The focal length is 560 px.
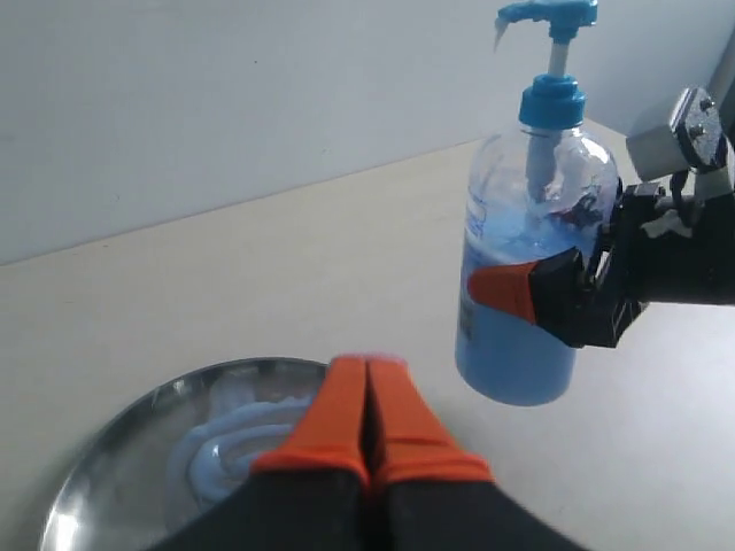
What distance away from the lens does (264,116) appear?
641 millimetres

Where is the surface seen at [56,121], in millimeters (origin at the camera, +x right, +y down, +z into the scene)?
(-276, -116, 513)

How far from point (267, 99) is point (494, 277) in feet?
1.284

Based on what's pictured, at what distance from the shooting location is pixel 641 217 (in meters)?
0.307

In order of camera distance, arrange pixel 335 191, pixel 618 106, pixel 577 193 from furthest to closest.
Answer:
pixel 618 106 > pixel 335 191 > pixel 577 193

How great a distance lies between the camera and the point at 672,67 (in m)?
1.134

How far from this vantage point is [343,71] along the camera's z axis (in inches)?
26.41

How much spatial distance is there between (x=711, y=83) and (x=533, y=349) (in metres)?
1.224

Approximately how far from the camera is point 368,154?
766mm

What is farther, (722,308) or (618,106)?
(618,106)

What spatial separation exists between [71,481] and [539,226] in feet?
1.135

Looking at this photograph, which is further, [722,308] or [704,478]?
[722,308]

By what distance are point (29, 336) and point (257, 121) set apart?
314 mm

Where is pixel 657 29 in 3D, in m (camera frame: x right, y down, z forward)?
(0.524, -0.395, 1.022)

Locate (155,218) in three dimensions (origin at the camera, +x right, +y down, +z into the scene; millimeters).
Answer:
(-232, -35, 630)

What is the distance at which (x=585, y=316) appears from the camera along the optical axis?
0.994 feet

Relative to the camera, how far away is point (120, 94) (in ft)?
1.755

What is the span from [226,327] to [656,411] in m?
0.381

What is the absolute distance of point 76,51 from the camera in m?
0.491

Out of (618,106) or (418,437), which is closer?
(418,437)

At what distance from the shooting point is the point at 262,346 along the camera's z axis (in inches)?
19.84

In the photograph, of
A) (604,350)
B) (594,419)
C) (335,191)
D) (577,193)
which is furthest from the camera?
(335,191)

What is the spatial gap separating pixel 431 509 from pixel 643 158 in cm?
26.7
